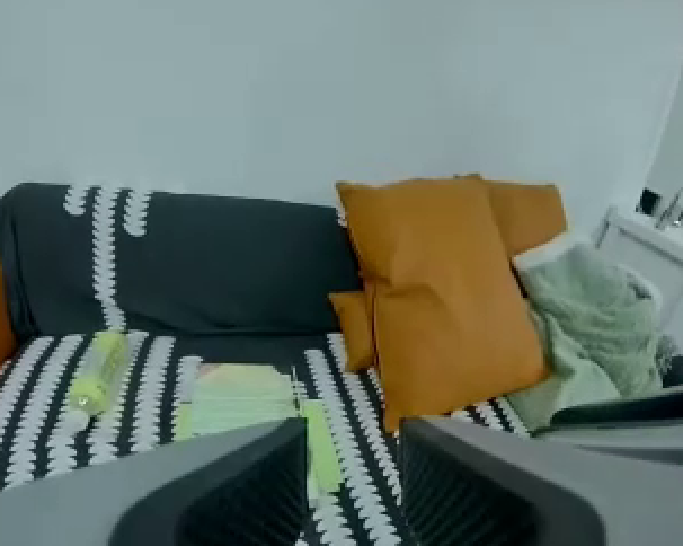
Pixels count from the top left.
In terms of distance from the camera, by what margin does the point at (602, 10) exceed the point at (447, 319) in millimeters?
131 millimetres
How far is the point at (431, 154) from me, looking through this camera in millimeters?
812 millimetres
nearer the camera? the point at (176, 37) or the point at (573, 256)
The point at (176, 37)
how far away is the point at (116, 298) from the point at (602, 10)
Use millimeters.
1582 millimetres
What's the distance to the point at (494, 350) from the camera position in millimeters?
616 millimetres
Estimate depth: the point at (116, 298). Use millimeters.
638 millimetres
